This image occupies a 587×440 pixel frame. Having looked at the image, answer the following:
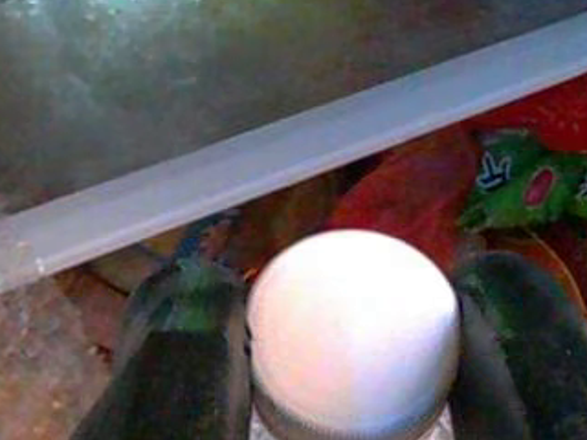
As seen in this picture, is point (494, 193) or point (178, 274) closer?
point (178, 274)

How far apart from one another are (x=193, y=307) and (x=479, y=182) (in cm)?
39.6

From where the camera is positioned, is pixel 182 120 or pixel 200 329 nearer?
pixel 200 329

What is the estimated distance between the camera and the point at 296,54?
0.397 meters

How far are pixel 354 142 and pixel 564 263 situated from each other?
0.774 ft

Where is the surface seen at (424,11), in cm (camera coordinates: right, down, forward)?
(7.4, -11.8, 42.7)

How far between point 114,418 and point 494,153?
418 mm

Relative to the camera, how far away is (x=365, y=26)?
41.7cm

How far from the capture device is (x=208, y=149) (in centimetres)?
31.8

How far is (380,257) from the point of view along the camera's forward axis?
91mm

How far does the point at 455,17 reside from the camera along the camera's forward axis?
1.389 feet

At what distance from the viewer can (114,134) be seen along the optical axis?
341 mm

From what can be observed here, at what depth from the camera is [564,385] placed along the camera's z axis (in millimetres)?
68

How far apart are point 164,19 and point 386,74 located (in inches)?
5.25

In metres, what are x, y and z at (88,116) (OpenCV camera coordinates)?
(-0.097, -0.048, 0.351)

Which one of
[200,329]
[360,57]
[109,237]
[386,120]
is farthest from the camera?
[360,57]

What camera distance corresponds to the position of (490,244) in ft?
1.583

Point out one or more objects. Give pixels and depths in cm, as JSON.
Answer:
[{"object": "white cap", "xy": [353, 325], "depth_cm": 8.7}]
